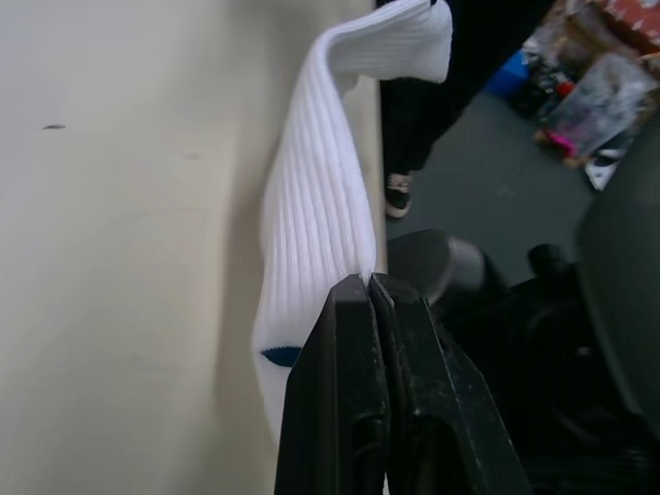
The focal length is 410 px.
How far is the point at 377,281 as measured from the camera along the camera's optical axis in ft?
0.280

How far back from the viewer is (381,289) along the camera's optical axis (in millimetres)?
81

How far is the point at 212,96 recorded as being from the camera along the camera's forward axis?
0.759ft

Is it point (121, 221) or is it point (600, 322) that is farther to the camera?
point (600, 322)

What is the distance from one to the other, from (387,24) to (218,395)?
13.8cm

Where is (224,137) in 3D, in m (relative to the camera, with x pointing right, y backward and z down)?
(-0.054, -0.215, -0.056)

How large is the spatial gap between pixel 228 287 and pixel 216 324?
0.017 m

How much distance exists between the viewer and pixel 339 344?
6.5 centimetres

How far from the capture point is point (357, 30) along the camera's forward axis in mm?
133

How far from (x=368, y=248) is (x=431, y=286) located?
25.4cm

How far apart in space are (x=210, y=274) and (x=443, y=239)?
0.248 metres

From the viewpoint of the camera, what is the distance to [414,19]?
0.134 meters

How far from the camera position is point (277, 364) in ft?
0.356

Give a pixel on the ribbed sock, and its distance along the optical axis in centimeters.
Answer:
[315,221], 10.9 centimeters

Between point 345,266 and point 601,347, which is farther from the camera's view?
point 601,347

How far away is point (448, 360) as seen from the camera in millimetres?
66

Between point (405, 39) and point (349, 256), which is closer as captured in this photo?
point (349, 256)

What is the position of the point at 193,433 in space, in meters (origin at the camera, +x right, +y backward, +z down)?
(-0.044, -0.133, 0.062)
